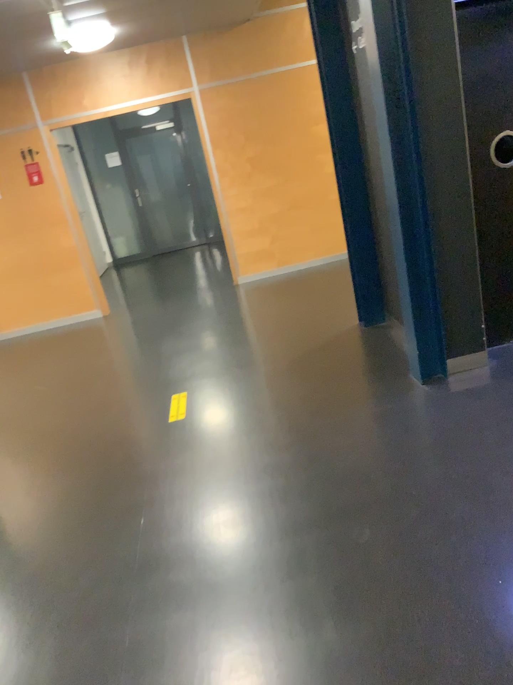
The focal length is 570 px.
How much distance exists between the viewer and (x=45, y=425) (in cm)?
372

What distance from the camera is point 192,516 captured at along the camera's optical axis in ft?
7.99

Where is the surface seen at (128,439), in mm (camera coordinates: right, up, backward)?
(-730, -596, -3281)

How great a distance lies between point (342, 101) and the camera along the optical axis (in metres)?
3.74

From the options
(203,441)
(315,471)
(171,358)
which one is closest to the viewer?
(315,471)

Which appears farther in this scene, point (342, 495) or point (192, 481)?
point (192, 481)

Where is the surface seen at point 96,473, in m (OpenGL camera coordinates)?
(-0.83, -0.72, -2.97)

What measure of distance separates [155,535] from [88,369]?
100 inches

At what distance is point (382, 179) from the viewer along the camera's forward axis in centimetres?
308

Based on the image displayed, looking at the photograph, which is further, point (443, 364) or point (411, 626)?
point (443, 364)

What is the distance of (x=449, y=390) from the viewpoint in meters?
3.00

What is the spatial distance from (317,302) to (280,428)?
2.14 m

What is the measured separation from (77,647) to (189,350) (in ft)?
9.07

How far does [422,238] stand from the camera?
2945mm

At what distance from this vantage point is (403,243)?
9.72ft

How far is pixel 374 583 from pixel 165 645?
702 mm

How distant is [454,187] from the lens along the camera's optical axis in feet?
9.43

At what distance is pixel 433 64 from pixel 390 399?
167 centimetres

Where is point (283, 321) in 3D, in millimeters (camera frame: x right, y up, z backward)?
(227, 113, -4633)

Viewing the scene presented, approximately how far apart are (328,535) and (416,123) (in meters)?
1.96

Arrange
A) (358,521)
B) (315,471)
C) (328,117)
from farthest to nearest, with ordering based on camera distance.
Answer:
(328,117) → (315,471) → (358,521)

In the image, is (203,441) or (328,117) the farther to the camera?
(328,117)

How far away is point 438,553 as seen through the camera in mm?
1931
